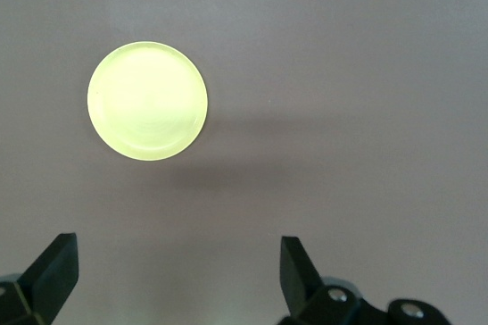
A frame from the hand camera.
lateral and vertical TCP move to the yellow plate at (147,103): left 76 mm / up 37 mm
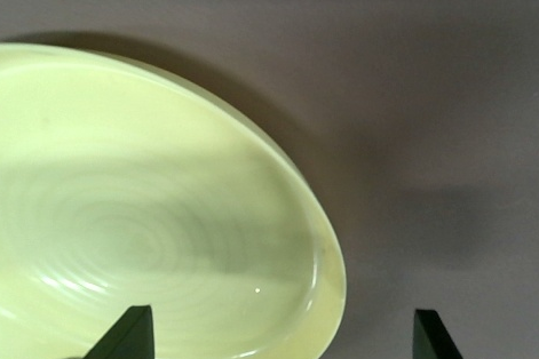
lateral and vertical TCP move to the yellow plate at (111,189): left 67 mm / up 47 mm
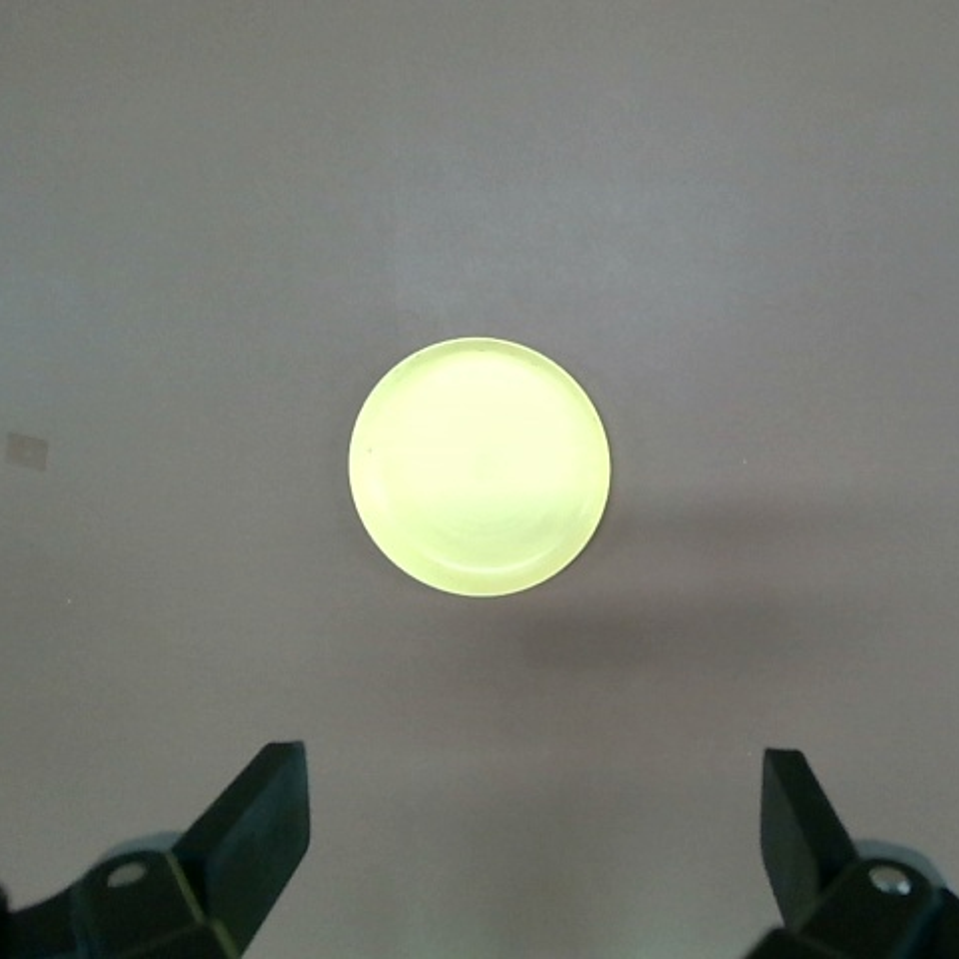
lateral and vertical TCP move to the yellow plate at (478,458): left 68 mm / up 30 mm
